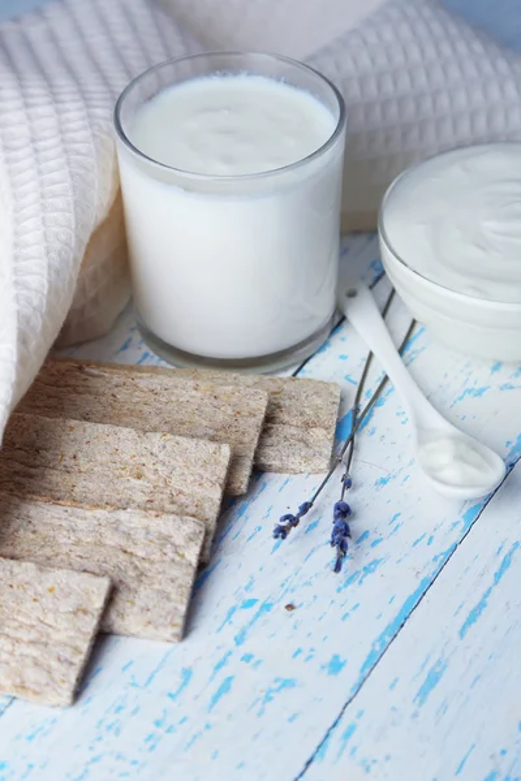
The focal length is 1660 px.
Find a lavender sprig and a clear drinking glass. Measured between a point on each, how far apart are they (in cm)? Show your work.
Lavender sprig: at (347, 462), depth ≈ 56.0 cm
Clear drinking glass: at (232, 234), depth ≈ 55.2 cm
Difference across the image ≈ 8.5 cm
Depth difference = 56.0 - 55.2 = 0.8 cm
Total distance = √(difference across the image² + depth difference²) = √(8.5² + 0.8²) = 8.5 cm
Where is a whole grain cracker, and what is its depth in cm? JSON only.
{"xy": [284, 414], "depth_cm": 56.5}
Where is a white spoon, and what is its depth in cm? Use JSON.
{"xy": [430, 427], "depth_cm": 56.5}
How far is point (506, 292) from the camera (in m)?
0.56
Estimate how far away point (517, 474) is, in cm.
55.7
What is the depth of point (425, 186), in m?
0.59
